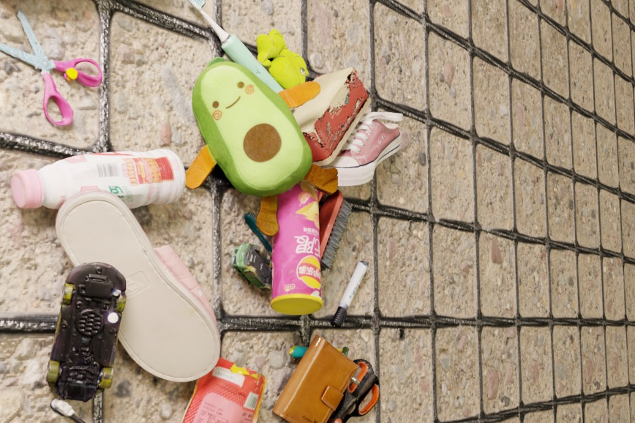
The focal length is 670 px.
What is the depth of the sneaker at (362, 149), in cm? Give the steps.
Edges: (396, 112), (344, 186)
True size across the line of sight ≈ 14.5 cm
Apparent size = √((396 − 344)² + (186 − 112)²) = 90 px
Distance = focal length × true size ÷ apparent size = 670 × 14.5 ÷ 90 = 107.9 cm
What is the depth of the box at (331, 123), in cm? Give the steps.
Edges: (356, 72), (307, 142)
True size across the line of sight ≈ 13.1 cm
Apparent size = √((356 − 307)² + (142 − 72)²) = 85 px
Distance = focal length × true size ÷ apparent size = 670 × 13.1 ÷ 85 = 103.3 cm
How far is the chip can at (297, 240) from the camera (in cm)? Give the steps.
Edges: (297, 184), (296, 315)
True size across the line of sight ≈ 18.6 cm
Apparent size = √((297 − 296)² + (315 − 184)²) = 131 px
Distance = focal length × true size ÷ apparent size = 670 × 18.6 ÷ 131 = 95.1 cm
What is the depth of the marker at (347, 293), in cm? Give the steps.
Edges: (364, 261), (334, 326)
True size across the line of sight ≈ 11.9 cm
Apparent size = √((364 − 334)² + (326 − 261)²) = 72 px
Distance = focal length × true size ÷ apparent size = 670 × 11.9 ÷ 72 = 110.7 cm
